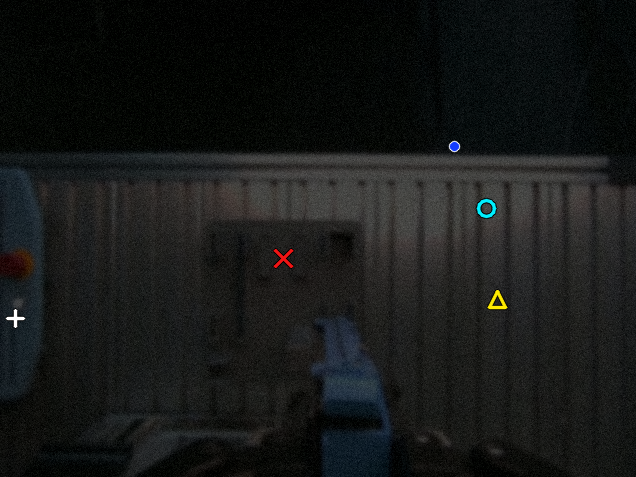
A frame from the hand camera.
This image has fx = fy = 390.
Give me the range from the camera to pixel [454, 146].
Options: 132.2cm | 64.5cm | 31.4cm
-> 132.2cm
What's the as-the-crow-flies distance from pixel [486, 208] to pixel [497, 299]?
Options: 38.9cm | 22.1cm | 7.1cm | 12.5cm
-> 12.5cm
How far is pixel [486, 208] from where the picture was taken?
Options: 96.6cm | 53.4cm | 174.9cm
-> 53.4cm
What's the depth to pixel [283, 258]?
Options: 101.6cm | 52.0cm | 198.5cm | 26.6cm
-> 52.0cm
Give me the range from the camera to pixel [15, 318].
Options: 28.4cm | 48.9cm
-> 48.9cm
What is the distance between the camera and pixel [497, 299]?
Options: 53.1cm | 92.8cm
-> 53.1cm
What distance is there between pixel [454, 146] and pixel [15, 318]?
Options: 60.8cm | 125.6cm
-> 125.6cm
